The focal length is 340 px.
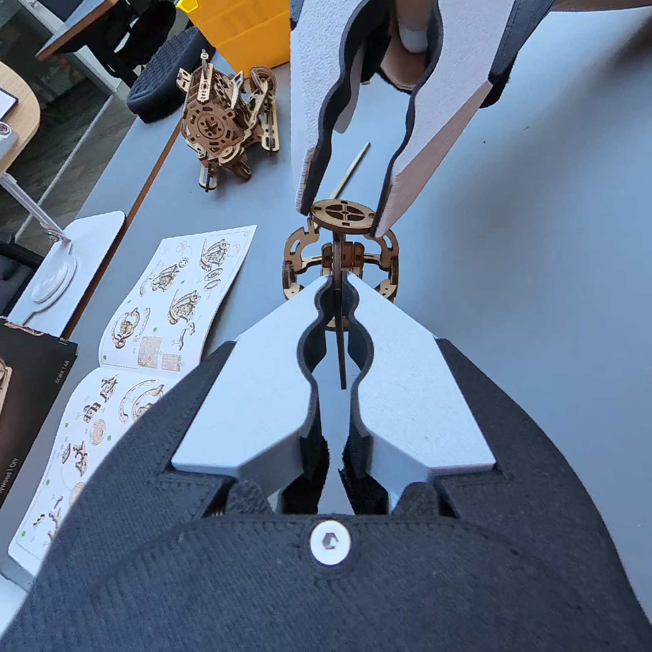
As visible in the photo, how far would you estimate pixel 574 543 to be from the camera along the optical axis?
53 millimetres

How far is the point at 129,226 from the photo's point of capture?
442 mm

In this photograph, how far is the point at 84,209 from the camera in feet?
1.801

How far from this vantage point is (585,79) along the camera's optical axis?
21.2cm

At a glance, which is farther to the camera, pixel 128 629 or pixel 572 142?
pixel 572 142

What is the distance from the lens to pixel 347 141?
30.5 cm

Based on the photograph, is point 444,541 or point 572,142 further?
point 572,142

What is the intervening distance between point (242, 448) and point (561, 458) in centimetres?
6.3

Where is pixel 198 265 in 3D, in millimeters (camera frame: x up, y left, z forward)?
(60, 122, 332)

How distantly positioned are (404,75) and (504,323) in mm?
142

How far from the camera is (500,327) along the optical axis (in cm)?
17.9

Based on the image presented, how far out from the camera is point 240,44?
41.4 cm

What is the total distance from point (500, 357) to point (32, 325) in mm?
530

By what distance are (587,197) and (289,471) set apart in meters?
0.218

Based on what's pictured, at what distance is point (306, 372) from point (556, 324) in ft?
0.479

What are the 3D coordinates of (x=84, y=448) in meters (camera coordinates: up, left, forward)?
(-0.098, 0.196, 0.293)

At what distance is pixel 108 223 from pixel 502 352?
51.3cm

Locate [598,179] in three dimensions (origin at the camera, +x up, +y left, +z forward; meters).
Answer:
(0.086, -0.158, 0.184)

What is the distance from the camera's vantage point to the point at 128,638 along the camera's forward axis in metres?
0.045

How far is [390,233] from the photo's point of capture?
0.146 meters
